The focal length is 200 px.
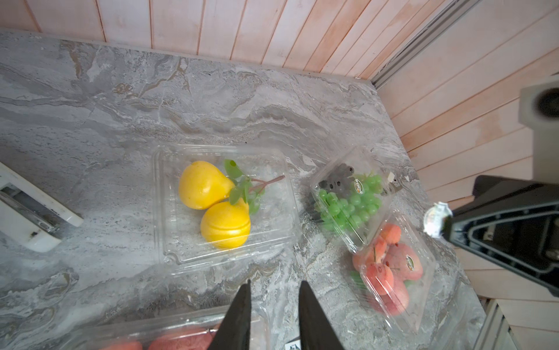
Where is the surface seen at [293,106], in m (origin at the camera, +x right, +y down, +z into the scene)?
(0.041, -0.150, 0.434)

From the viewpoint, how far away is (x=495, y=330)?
507mm

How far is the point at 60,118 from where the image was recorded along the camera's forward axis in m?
0.236

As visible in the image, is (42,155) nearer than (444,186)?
Yes

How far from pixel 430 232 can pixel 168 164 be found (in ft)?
0.978

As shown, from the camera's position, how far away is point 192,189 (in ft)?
0.749

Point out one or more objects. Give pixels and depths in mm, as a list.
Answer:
- pear box (225, 206): 235 mm
- single round sticker (436, 219): 144 mm
- round label (410, 262): 326 mm

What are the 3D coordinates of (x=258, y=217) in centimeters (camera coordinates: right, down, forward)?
(-2.5, 5.7, 30.8)

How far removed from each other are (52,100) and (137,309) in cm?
25.4

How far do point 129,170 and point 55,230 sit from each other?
8.8cm

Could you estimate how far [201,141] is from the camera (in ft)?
1.010

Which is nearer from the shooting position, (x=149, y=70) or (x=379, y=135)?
(x=149, y=70)

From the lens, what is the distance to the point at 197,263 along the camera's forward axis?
0.249 m

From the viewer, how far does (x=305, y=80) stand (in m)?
0.487

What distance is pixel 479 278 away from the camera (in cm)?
56.8

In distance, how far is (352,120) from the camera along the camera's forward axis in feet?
1.719

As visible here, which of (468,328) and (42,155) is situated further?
(468,328)

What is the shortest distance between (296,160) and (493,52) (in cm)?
57.4
